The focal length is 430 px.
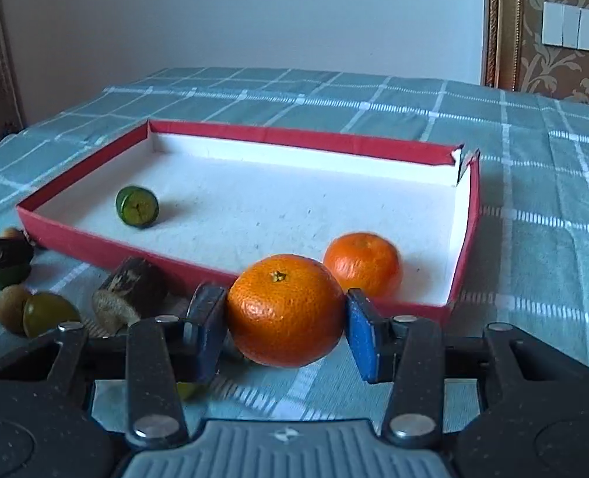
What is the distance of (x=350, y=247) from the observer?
0.788 ft

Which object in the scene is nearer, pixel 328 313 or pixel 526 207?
pixel 328 313

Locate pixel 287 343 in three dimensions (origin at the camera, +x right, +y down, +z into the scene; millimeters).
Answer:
(-2, 29, 117)

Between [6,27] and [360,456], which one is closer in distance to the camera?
[360,456]

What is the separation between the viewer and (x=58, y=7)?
0.896m

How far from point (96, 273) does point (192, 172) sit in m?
0.147

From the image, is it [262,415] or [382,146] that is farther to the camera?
[382,146]

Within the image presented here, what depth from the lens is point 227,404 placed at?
0.646 ft

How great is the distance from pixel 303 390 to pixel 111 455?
161mm

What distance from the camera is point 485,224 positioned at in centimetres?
30.8

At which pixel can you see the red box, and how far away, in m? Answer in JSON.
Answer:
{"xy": [98, 239], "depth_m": 0.256}

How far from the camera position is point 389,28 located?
82.2 cm

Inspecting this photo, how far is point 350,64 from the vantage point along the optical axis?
0.886 m

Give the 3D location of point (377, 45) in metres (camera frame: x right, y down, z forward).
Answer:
(0.177, -0.406, 0.848)

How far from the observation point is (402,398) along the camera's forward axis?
0.220 ft

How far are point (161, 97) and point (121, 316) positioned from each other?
19.54 inches

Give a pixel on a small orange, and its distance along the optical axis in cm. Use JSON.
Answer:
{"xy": [363, 263], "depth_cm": 23.2}

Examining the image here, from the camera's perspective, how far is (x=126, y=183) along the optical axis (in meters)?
0.387

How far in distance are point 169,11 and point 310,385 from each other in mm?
952
